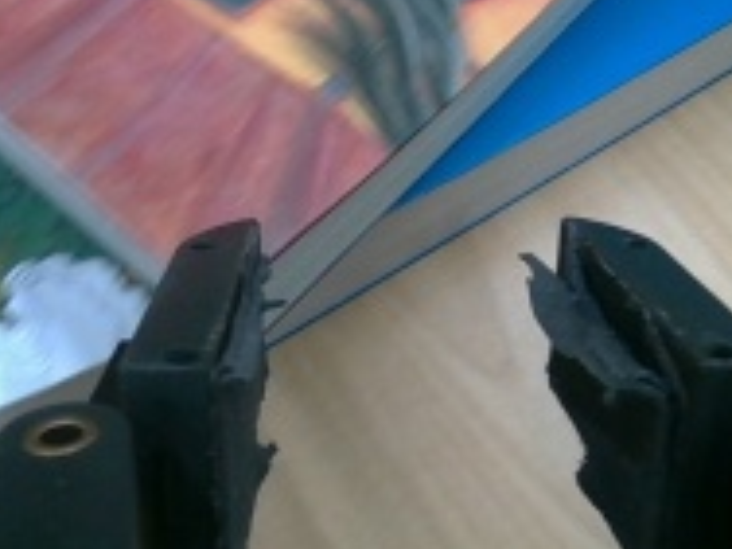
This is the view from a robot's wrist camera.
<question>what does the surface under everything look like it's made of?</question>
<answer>It looks like light-coloured wood or a wood-effect laminate.</answer>
<question>Which of these is closer to the viewer: the picture-cover book near (x=157, y=52) or point (x=671, y=438)?</question>
<answer>point (x=671, y=438)</answer>
<question>What depth would a depth sensor at the camera report for point (x=208, y=181)?</question>
<answer>11.8 cm</answer>
<question>What's the depth to point (x=130, y=418)?</question>
<answer>7.2 cm</answer>
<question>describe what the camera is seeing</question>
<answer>Two black gripper fingers with ragged inner pads are held open over a pale wood-look surface, beside stacked books with colourful covers.</answer>
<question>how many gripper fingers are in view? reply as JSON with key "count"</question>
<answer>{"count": 2}</answer>
<question>Pick the farther one: point (x=36, y=177) or point (x=671, y=535).</question>
<answer>point (x=36, y=177)</answer>
